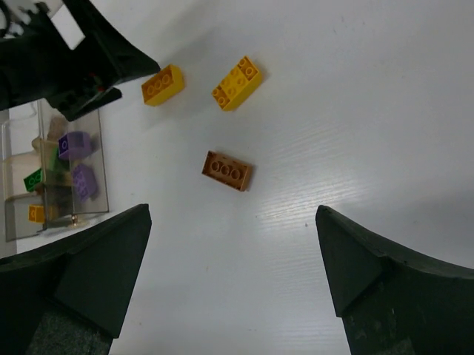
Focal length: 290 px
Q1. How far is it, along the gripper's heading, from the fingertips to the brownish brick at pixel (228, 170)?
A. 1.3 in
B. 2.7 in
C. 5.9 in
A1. C. 5.9 in

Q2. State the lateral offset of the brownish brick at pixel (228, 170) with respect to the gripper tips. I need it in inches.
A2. Left 0.5 in

